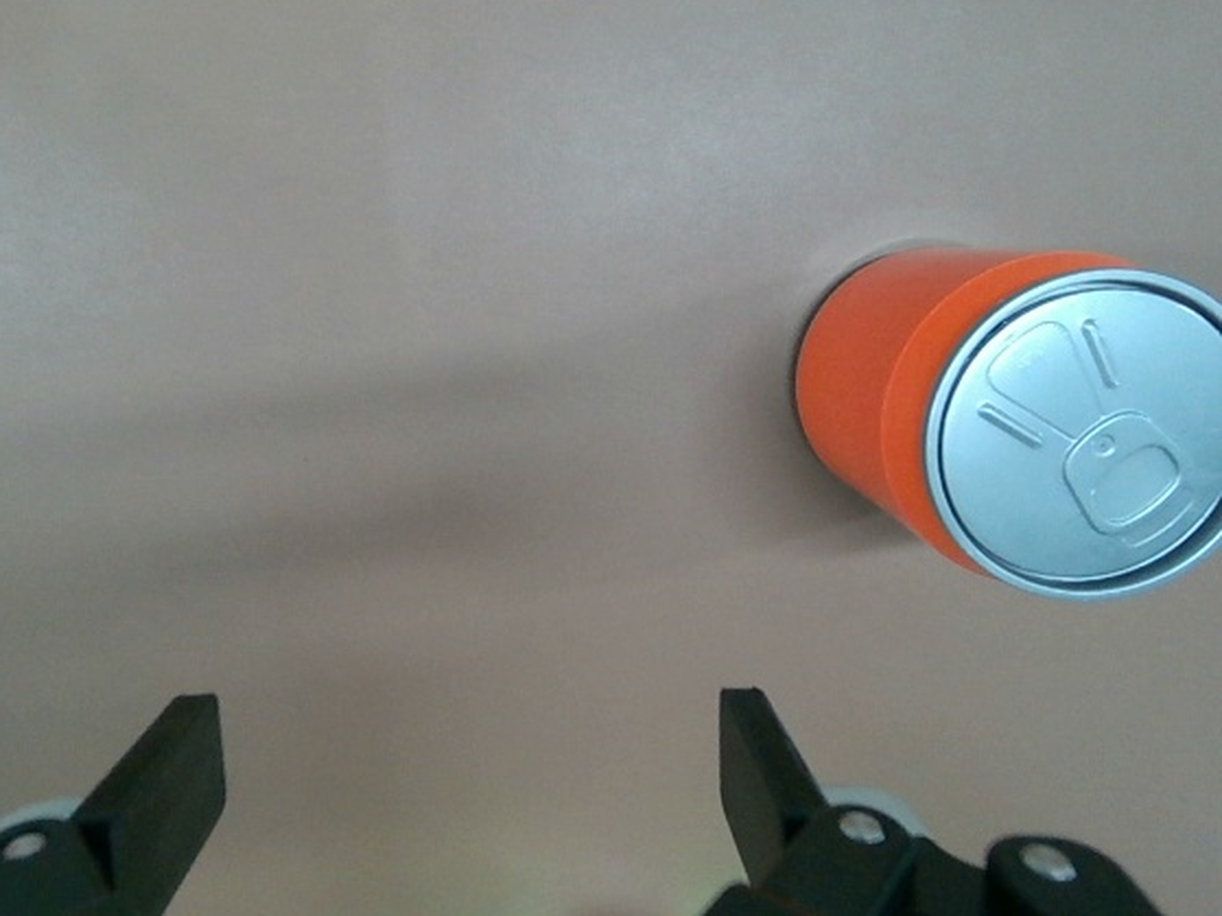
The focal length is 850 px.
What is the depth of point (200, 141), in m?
0.598
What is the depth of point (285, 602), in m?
0.655
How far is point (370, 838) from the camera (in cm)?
68.9
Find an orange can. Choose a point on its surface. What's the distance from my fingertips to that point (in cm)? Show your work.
Where the fingertips would meet: at (472, 702), depth ~ 16.4 cm
Orange can: at (1015, 401), depth ~ 40.6 cm
Forward = object depth - fingertip depth = 40.6 - 16.4 = 24.2 cm
Right of the fingertips ~ 24.7 cm
Down from the fingertips ~ -5.7 cm
Distance = sqrt(forward**2 + right**2 + down**2) = sqrt(24.2**2 + 24.7**2 + (-5.7)**2) = 35.0 cm
